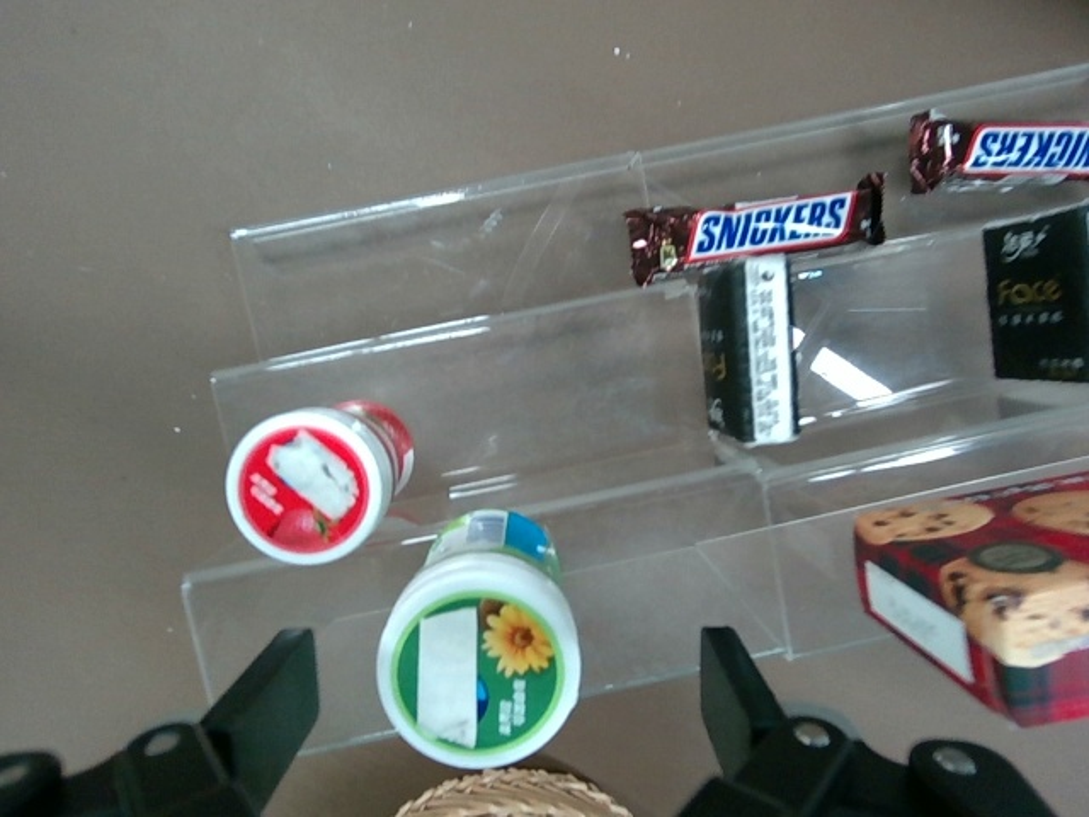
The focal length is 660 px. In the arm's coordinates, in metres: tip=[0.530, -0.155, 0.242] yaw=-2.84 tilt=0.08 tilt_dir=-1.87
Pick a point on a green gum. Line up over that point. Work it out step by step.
Green gum: at (477, 659)
Going straight down, the gripper lands at: (512, 608)
Error right in the picture ≈ -0.009 m
Error up in the picture ≈ -0.013 m
Picture right, in the arm's axes = (cos(yaw), sin(yaw)) = (cos(-2.84), sin(-2.84)) = (-0.955, -0.297)
Picture up, in the arm's axes = (-sin(yaw), cos(yaw)) = (0.297, -0.955)
Move = error right × picture right + error up × picture up = -0.009 × (-0.955, -0.297) + (-0.013) × (0.297, -0.955) = (0.005, 0.015) m
Target = tip + move = (0.530, -0.155) + (0.005, 0.015) = (0.535, -0.140) m
Distance to move = √(0.005² + 0.015²) = 0.016 m
Lined up already (within 0.02 m)? 0.016 < 0.02, so yes
